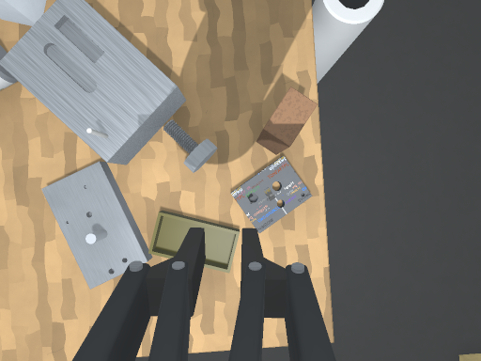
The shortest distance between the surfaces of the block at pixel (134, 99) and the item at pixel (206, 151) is 1 centimetre.
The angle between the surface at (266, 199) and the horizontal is 0°.
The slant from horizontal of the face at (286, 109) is 0°.
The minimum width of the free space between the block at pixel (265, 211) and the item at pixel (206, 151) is 6 centimetres.
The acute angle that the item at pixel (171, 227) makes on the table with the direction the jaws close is 14°.
